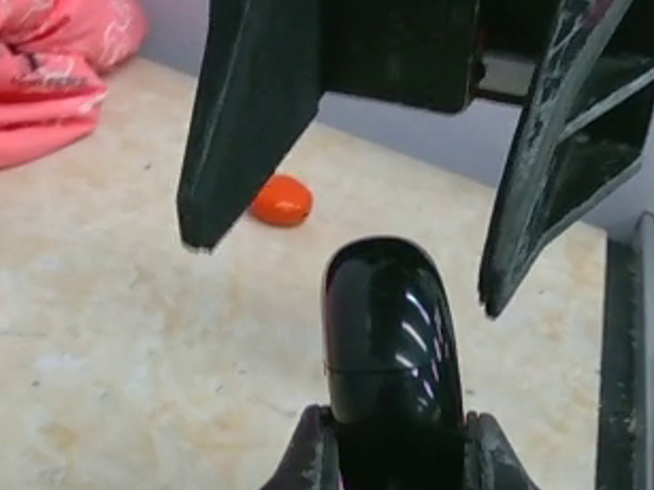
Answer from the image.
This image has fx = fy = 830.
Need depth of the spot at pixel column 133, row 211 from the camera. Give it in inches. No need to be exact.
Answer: 23
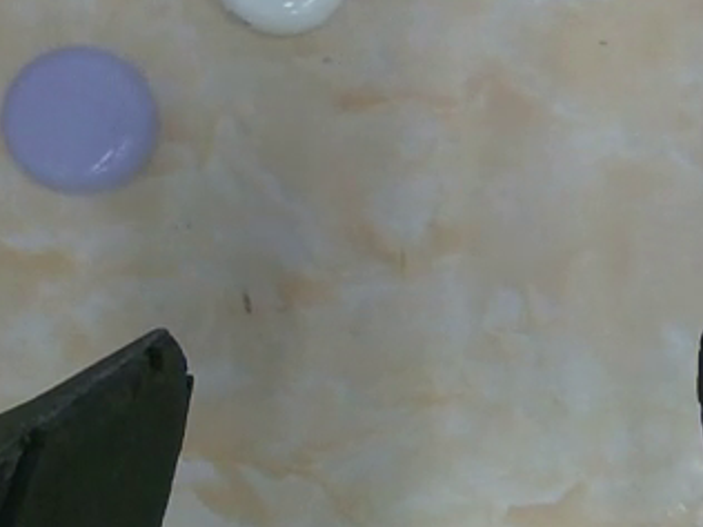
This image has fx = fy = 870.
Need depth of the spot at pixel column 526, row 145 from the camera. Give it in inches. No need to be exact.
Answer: 12
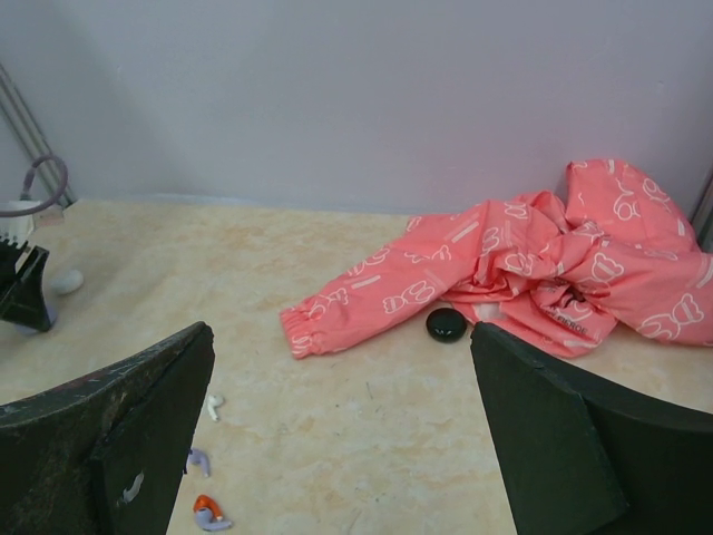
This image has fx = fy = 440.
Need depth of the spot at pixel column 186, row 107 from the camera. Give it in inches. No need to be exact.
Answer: 30
